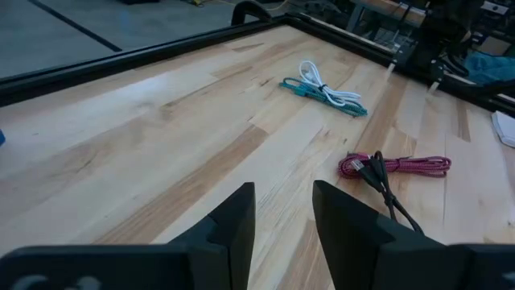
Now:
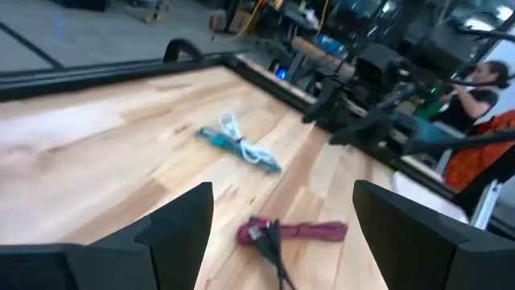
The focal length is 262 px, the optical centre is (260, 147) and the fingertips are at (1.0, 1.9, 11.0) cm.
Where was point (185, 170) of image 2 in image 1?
[278, 116]
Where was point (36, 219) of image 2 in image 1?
[172, 156]
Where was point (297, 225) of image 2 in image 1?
[396, 159]
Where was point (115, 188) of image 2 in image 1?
[224, 132]
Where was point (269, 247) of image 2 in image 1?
[374, 177]
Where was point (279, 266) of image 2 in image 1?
[387, 194]
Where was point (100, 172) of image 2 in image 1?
[209, 120]
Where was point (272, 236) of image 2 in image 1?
[375, 167]
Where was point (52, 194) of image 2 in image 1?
[178, 137]
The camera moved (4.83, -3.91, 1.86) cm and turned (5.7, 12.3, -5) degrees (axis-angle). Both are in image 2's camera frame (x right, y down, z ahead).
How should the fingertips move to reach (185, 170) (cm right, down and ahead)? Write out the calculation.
In image 1: (278, 116)
Lens distortion: small
With the camera's turn undone = (278, 116) rotated by (-5.7, -12.3, 5) degrees = (223, 141)
Parallax in x = 223 − 185 = 38 px
Pixels from centre = 223 − 260 = -37 px
Depth = (focal length × move right − pixels from centre × move ahead) / parallax = (262 × 4.83 − (-37) × 1.86) / 38 = (1265.46 − (-68.82)) / 38 = 1334.28 / 38 = 35.1 cm
Right of the camera = (x − centre x) × depth / focal length = (185 − 260) × 35.1 / 262 = -10.0 cm
Down from the camera = (y − centre y) × depth / focal length = (170 − 147) × 35.1 / 262 = 3.1 cm
From the fingertips = (right, down, depth) − fingertips = (-10.0, 3.1, 35.1) − (1.0, 1.9, 11.0) = (-11.0, 1.2, 24.1) cm
Would closing now pinch that exact spot? no
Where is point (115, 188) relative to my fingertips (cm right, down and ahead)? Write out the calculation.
In image 1: (224, 132)
Lens distortion: small
With the camera's turn undone = (224, 132) rotated by (-5.7, -12.3, 5) degrees = (165, 152)
Parallax in x = 165 − 115 = 50 px
Pixels from centre = 165 − 260 = -95 px
Depth = (focal length × move right − pixels from centre × move ahead) / parallax = (262 × 4.83 − (-95) × 1.86) / 50 = (1265.46 − (-176.7)) / 50 = 1442.16 / 50 = 28.8 cm
Right of the camera ≈ -16.1 cm
Down from the camera ≈ 4.6 cm
From the fingertips = (right, down, depth) − fingertips = (-16.1, 4.6, 28.8) − (1.0, 1.9, 11.0) = (-17.1, 2.7, 17.8) cm
Would closing now pinch that exact spot? no
